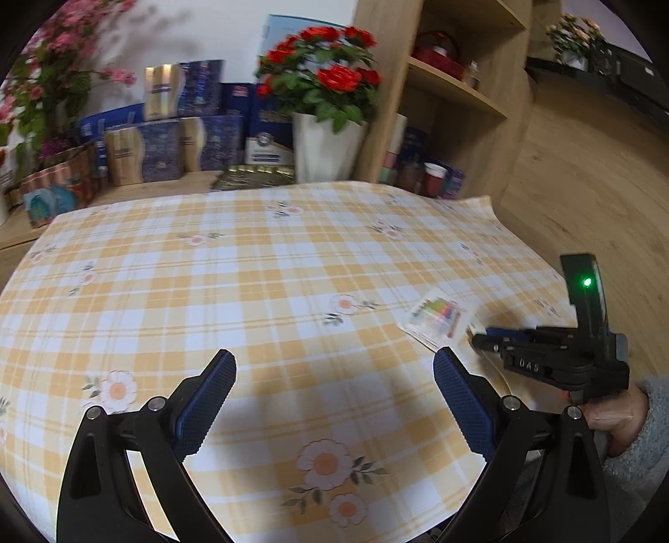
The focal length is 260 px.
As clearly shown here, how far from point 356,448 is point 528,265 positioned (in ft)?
1.893

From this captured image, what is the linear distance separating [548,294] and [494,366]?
32.2 cm

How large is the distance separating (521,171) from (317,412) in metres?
0.926

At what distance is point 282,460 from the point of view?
0.457 feet

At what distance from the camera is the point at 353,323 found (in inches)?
9.97

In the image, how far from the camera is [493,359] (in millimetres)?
243

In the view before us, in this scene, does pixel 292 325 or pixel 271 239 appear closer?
pixel 292 325

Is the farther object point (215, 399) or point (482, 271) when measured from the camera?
point (482, 271)

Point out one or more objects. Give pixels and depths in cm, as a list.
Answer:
- tablecloth (251, 272): 28.5 cm
- candle card (437, 318): 28.0 cm

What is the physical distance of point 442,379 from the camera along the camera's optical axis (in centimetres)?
10.1

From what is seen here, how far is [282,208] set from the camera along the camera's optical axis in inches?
16.88

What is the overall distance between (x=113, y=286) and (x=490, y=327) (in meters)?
0.444

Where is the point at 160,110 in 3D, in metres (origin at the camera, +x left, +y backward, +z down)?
(0.443, -0.446, -0.431)

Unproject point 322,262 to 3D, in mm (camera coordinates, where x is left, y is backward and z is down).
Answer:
(13, -324, -19)

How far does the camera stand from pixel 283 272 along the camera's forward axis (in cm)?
29.5

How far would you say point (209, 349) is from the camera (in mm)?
196

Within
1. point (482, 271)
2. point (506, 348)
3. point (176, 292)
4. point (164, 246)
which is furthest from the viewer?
point (482, 271)

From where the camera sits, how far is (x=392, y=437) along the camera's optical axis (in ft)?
0.543
